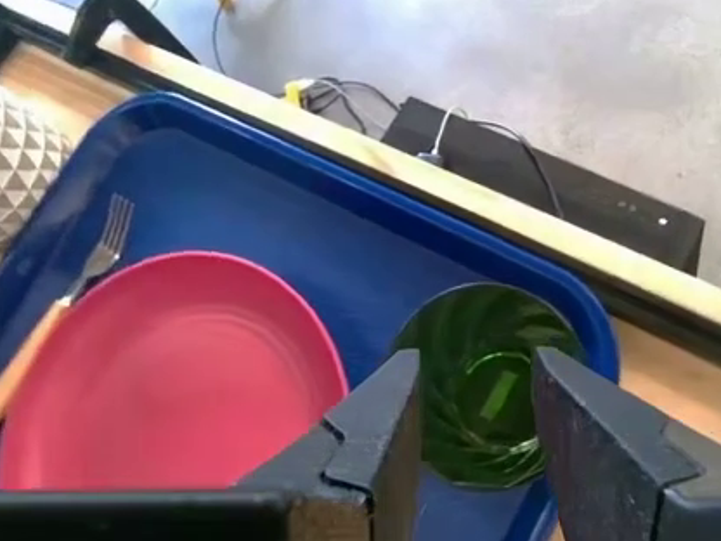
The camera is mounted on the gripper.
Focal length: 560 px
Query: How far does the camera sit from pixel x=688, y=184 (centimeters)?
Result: The camera is 113.9 centimeters from pixel x=688, y=184.
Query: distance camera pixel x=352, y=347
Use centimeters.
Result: I'd estimate 38.7 centimeters.
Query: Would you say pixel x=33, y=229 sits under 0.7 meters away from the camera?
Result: Yes
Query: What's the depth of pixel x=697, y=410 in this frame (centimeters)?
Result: The camera is 30.7 centimeters from pixel x=697, y=410.
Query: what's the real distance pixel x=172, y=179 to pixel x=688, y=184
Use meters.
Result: Roughly 1.091 meters.
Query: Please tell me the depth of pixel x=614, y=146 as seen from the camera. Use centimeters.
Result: 121.9 centimeters.
